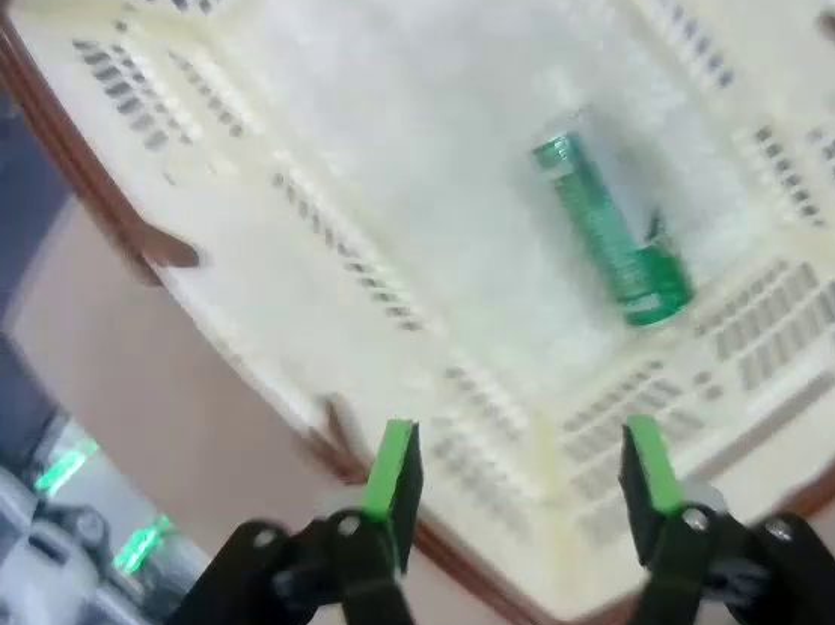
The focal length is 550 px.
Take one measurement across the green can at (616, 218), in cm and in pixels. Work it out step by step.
Actual size ~ 4.7 cm
Edges: (584, 237), (652, 199)
Size in pixels = sqrt((652 - 584)**2 + (237 - 199)**2) = 78 px
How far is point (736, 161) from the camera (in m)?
0.34
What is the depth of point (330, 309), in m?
0.25
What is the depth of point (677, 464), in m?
0.25
